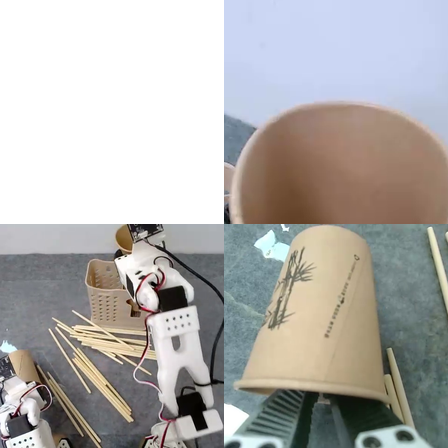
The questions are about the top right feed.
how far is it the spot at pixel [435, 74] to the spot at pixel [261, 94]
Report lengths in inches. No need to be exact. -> 8 in
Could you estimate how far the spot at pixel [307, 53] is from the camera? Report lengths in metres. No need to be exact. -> 0.37 m
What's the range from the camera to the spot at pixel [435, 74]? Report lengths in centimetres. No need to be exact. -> 35 cm
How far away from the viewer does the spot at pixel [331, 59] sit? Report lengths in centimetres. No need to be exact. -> 36 cm
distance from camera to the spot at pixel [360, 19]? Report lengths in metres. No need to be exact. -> 0.33 m
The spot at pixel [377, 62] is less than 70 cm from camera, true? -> Yep
